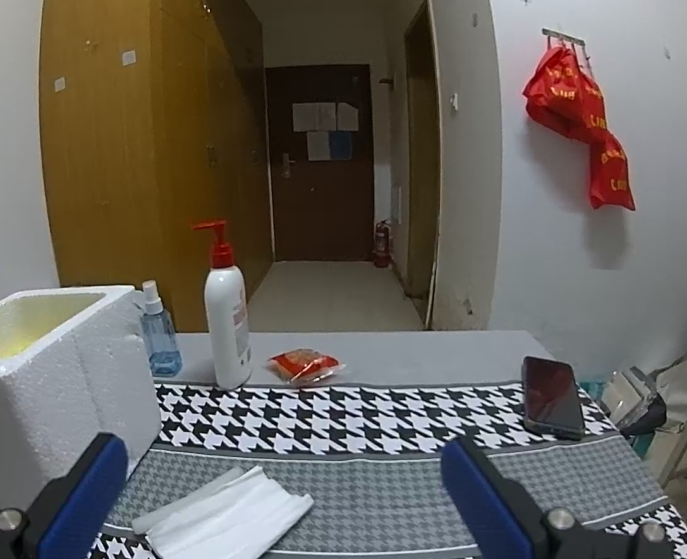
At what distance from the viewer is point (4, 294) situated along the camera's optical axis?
1.072 meters

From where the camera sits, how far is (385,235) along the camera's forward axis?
3.855 meters

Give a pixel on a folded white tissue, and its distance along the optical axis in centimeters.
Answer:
(226, 522), 24.5 centimeters

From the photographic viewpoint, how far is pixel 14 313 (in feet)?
0.982

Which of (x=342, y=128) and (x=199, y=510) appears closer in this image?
(x=199, y=510)

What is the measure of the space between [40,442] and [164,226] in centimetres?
139.5

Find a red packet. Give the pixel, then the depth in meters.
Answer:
(305, 367), 0.452 meters

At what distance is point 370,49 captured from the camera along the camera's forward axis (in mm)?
3446

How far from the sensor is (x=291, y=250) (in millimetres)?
4032

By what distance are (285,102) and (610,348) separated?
346.6 cm

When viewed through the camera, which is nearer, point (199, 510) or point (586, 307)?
point (199, 510)

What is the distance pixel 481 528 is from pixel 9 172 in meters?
1.748

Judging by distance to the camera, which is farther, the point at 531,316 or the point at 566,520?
the point at 531,316

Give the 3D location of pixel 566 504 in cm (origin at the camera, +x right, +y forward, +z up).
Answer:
(21.0, 26.2, -18.8)

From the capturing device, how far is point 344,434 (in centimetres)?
37.0

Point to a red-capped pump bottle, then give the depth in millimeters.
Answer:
(227, 326), 421 millimeters

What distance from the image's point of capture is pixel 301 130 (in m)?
3.689

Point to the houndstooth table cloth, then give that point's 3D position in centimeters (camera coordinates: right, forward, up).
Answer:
(346, 421), at (0.6, 39.0, -14.8)

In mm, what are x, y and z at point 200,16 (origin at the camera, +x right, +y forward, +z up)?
(-704, 1671, 1488)

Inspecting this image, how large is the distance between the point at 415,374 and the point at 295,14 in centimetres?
404.6

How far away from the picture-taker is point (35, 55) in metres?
1.093

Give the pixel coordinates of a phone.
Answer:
(552, 399)

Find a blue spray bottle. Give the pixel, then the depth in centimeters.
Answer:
(160,339), 45.7 centimeters
